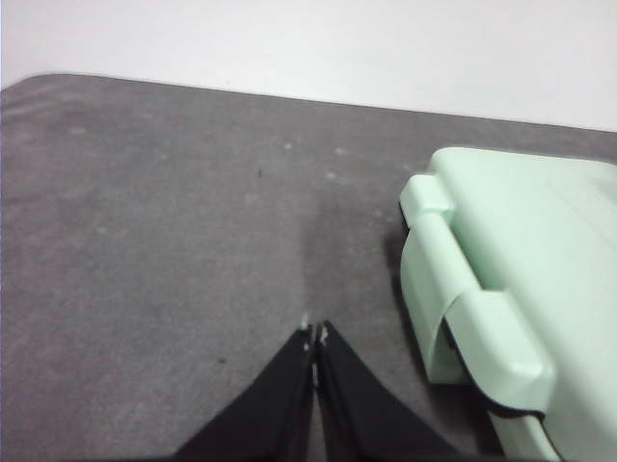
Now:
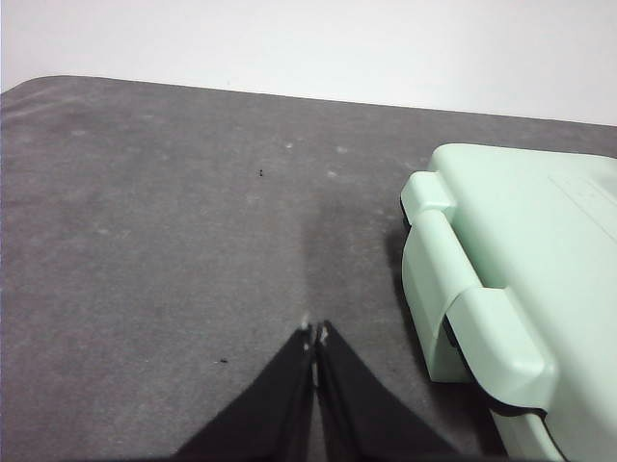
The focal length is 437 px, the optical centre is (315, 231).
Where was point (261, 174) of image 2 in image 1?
[260, 175]
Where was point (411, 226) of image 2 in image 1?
[409, 229]
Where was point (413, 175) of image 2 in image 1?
[412, 178]
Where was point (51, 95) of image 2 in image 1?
[50, 93]
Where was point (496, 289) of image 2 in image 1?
[495, 291]
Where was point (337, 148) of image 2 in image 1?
[336, 150]
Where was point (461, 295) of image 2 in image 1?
[460, 297]
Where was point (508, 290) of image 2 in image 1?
[507, 292]
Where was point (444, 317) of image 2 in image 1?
[443, 319]
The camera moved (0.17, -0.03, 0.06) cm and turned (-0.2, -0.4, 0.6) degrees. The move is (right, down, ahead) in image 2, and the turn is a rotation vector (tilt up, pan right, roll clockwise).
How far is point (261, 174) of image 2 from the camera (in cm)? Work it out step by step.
In image 1: (260, 175)
Lens distortion: small
Without the rotation = (260, 175) rotated by (0.2, 0.4, -0.6) degrees = (262, 174)
Parallax in x = 262 - 261 = 1 px, too small to triangulate
Depth ~ 45.5 cm
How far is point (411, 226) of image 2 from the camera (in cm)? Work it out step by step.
In image 1: (409, 229)
Lens distortion: small
Without the rotation = (409, 229) rotated by (0.2, 0.4, -0.6) degrees = (412, 226)
Parallax in x = 412 - 411 = 1 px, too small to triangulate
Depth ~ 29.5 cm
